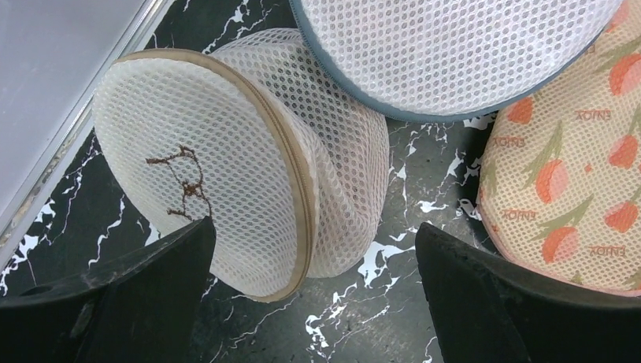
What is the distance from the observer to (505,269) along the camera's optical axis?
0.090 metres

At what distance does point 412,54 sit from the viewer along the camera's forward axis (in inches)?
6.59

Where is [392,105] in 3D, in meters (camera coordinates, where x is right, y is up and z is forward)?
(0.036, 0.038, 0.170)

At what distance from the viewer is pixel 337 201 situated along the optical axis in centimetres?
17.6

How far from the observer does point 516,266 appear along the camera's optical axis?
0.095 meters

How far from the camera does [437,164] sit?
27.5cm

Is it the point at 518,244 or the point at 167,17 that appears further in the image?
the point at 167,17

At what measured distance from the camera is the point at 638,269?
231mm

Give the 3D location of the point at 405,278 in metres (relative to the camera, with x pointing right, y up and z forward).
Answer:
(0.070, -0.081, 0.282)

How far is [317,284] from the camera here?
28.6 centimetres

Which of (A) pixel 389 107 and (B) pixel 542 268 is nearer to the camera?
(A) pixel 389 107

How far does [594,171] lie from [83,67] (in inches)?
16.04

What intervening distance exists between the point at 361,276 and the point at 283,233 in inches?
4.98

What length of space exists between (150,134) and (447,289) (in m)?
0.170

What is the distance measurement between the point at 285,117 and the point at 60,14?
218 mm

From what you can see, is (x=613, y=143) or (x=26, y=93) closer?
(x=613, y=143)

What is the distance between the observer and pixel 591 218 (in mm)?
234

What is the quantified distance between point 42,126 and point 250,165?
243mm

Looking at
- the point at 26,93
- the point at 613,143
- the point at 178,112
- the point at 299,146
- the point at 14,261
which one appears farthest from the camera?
the point at 14,261

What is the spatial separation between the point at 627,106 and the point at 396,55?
0.586 feet

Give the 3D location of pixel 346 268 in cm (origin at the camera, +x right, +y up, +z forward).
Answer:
(1.5, -5.1, 19.9)

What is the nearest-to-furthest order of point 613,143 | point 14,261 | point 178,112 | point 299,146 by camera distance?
1. point 299,146
2. point 178,112
3. point 613,143
4. point 14,261

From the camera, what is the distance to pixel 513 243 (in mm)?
242
